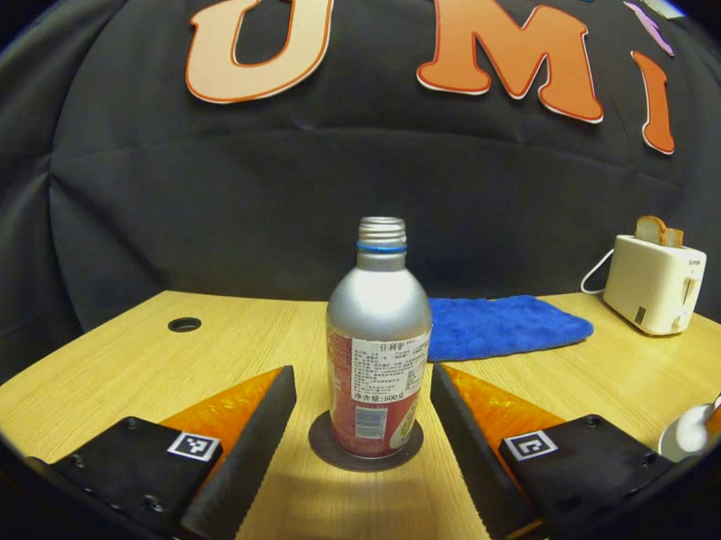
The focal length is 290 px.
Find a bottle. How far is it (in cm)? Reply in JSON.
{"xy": [379, 304], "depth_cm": 13.3}
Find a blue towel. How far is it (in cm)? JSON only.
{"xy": [513, 324], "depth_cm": 34.7}
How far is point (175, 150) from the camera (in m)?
0.390
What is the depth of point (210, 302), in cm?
45.7
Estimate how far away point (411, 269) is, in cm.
45.4
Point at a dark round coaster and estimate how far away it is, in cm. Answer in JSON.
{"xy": [326, 450], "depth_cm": 16.6}
